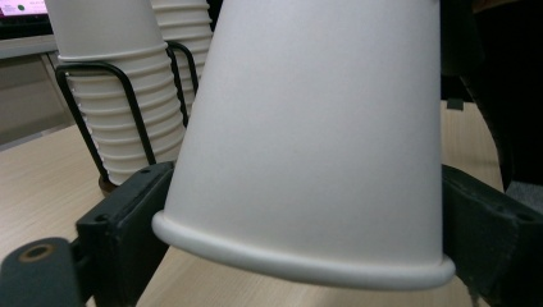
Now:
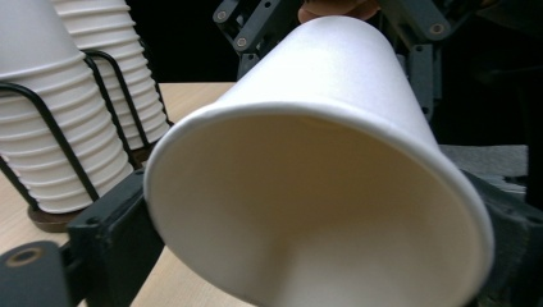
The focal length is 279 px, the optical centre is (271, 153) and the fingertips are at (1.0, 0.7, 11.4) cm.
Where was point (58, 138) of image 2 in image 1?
[135, 117]
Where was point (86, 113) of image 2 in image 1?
[161, 97]
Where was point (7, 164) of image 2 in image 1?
[90, 136]
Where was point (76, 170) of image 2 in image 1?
[145, 149]
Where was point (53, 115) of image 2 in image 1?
[135, 96]
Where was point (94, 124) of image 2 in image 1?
[166, 109]
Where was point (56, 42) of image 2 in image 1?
[147, 31]
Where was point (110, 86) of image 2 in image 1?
[183, 76]
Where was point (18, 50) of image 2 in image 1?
[117, 35]
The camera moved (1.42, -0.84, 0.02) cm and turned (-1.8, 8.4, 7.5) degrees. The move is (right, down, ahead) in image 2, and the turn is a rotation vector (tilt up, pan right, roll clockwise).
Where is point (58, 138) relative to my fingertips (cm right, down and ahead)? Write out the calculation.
Match in image 1: (135, 117)
Lens distortion: small, but the parallax is too slight for a reliable depth
Estimated depth ≈ 21.0 cm
Right of the camera ≈ -16.3 cm
Down from the camera ≈ -1.2 cm
Offset = (right, down, depth) - fingertips = (-16.3, -1.2, 21.0) - (1.0, 0.7, 11.4) = (-17.3, -1.9, 9.6) cm
Between the fingers? no
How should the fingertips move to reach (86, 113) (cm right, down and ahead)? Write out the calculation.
Match in image 1: (161, 97)
Lens distortion: small, but the parallax is too slight for a reliable depth
Estimated depth ≈ 22.9 cm
Right of the camera ≈ -15.4 cm
Down from the camera ≈ -3.4 cm
Offset = (right, down, depth) - fingertips = (-15.4, -3.4, 22.9) - (1.0, 0.7, 11.4) = (-16.4, -4.1, 11.5) cm
Between the fingers? no
